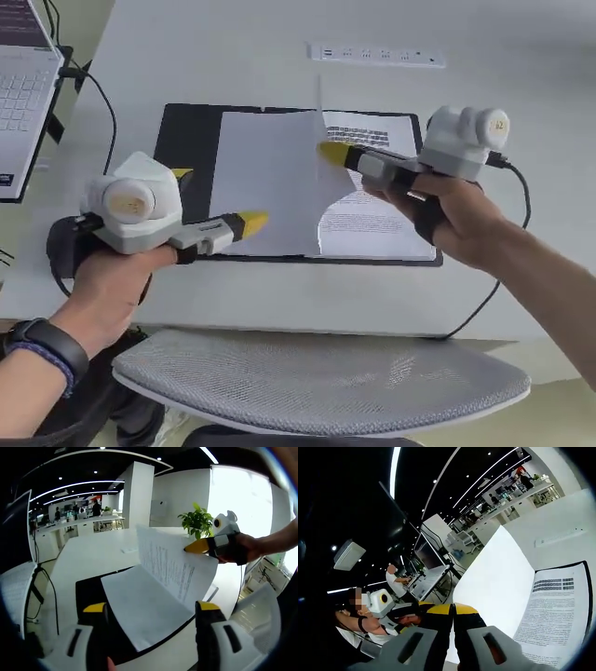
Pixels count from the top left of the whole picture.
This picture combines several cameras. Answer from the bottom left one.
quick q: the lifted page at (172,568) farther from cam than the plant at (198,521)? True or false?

false

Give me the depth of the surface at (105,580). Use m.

0.333 metres

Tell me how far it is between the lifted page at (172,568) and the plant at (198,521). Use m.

0.744 metres

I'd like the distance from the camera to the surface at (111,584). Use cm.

31.7 centimetres

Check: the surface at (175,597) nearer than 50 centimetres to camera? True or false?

true

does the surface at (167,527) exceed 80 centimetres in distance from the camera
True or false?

true

